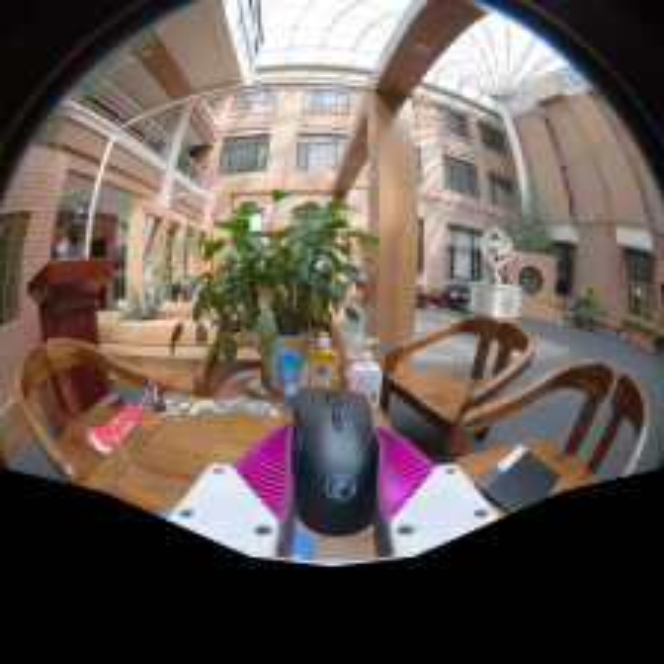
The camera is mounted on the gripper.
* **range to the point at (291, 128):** 221.4 inches
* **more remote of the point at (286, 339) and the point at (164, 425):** the point at (286, 339)
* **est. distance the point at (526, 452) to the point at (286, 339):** 40.8 inches
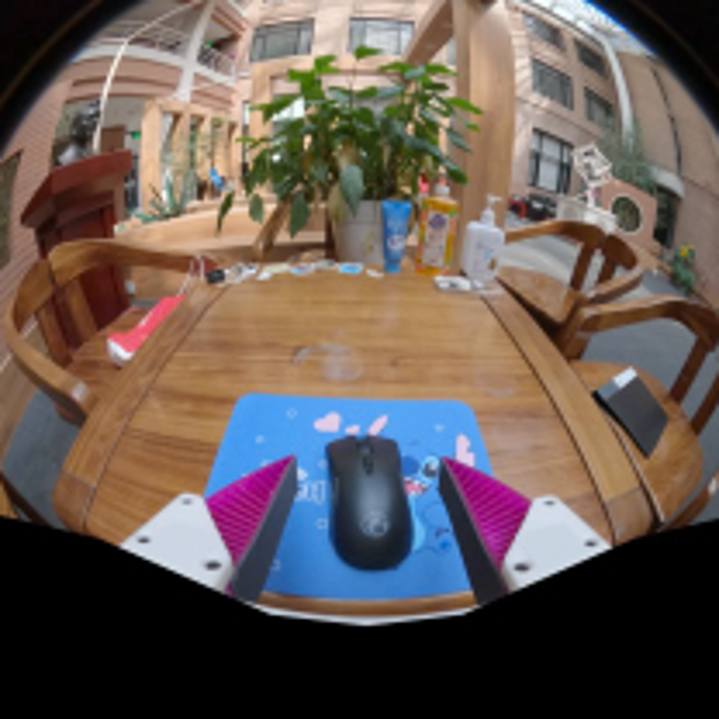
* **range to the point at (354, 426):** 11.7 inches
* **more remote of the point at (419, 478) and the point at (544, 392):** the point at (544, 392)
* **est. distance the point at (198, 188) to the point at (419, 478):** 263.5 inches
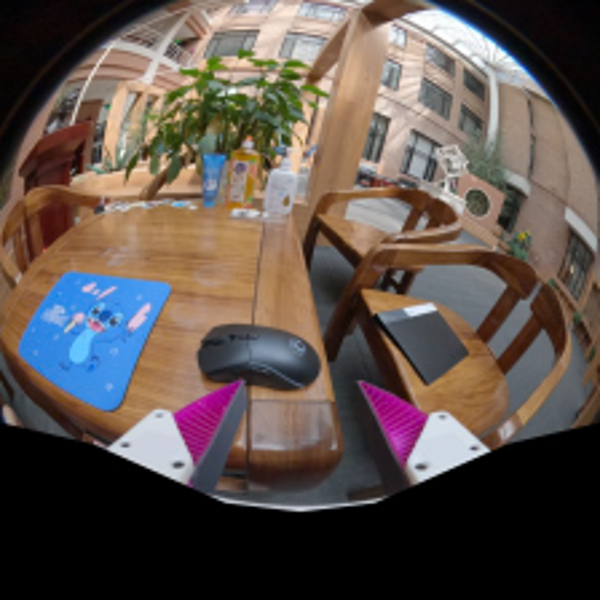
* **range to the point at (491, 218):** 190.5 inches
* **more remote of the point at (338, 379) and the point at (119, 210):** the point at (338, 379)
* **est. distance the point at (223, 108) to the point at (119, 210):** 26.5 inches
